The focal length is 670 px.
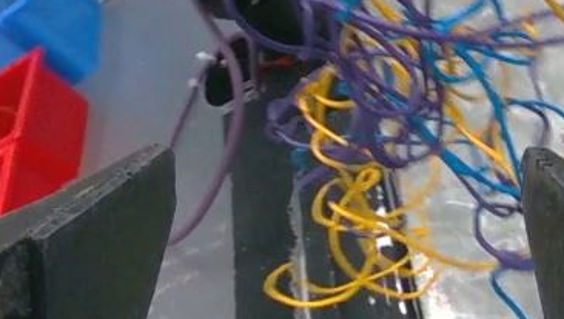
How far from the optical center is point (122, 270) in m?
0.12

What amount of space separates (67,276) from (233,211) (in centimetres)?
41.3

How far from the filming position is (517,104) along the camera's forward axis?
0.42m

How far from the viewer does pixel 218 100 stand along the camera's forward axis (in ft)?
1.97

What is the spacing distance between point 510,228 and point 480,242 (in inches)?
0.78

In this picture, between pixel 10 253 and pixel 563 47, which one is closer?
pixel 10 253

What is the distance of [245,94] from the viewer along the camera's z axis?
57.8cm

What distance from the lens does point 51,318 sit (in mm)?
100

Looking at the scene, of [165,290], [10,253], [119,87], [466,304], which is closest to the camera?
[10,253]

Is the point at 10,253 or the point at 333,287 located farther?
the point at 333,287

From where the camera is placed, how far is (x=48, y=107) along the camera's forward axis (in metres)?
0.66

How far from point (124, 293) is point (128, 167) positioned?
23 mm

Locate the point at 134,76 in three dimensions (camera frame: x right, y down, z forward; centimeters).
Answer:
(-15.0, -8.7, 71.1)

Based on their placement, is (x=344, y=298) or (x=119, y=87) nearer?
(x=344, y=298)

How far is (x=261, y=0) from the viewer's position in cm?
51.0

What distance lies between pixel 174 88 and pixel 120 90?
8.3 centimetres

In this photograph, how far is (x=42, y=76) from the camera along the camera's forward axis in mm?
669

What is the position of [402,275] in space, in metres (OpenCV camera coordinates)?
(0.075, 0.070, 0.412)

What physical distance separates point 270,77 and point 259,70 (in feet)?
0.06

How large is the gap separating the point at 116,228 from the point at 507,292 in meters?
0.30

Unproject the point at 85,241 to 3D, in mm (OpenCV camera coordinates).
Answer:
(-30, 12, 110)

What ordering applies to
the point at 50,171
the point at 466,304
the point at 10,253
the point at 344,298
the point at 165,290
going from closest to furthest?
the point at 10,253, the point at 466,304, the point at 344,298, the point at 165,290, the point at 50,171

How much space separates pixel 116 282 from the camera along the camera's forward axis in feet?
0.40
